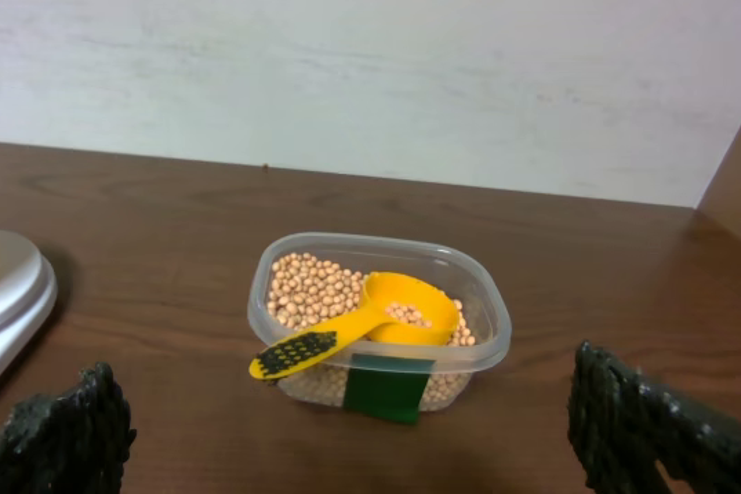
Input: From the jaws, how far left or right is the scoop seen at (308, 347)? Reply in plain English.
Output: It's 0.5 in left.
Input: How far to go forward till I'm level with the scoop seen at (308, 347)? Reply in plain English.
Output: 4.3 in forward.
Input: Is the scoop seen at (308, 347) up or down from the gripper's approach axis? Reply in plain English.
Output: Move down.
